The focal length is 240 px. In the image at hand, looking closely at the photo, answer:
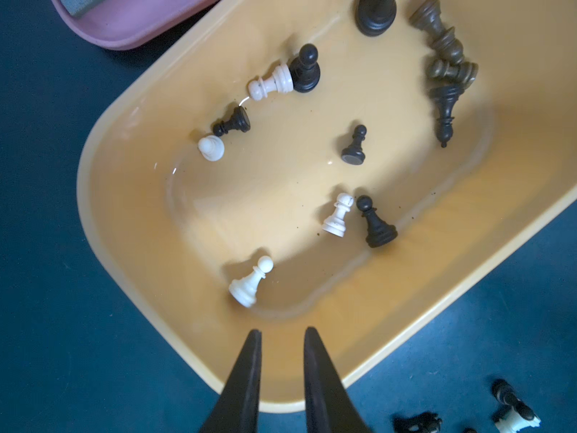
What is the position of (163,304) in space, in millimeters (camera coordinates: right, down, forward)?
(-61, 40, 117)

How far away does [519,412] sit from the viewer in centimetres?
19.3

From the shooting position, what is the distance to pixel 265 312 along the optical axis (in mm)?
176

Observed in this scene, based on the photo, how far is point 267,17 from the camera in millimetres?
116

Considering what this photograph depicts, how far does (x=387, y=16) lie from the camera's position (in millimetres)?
146

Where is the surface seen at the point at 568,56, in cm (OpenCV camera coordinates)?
(13.6, -7.3, 11.9)

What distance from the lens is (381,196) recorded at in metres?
0.173

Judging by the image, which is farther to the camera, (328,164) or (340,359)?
(328,164)

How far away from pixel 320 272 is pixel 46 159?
0.679 ft

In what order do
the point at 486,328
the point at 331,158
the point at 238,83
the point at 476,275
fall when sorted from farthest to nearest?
the point at 486,328, the point at 331,158, the point at 238,83, the point at 476,275

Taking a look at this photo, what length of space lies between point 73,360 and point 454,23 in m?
0.349

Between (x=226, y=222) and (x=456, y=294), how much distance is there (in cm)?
13.8

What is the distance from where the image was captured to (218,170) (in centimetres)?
16.5

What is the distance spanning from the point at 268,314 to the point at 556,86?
0.208 m

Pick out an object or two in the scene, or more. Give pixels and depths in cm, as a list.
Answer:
- pink tray (134, 30): 14.9 cm

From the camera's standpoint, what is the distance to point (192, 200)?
0.547ft

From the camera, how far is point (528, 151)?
14.6 cm

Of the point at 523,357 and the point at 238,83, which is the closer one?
the point at 238,83
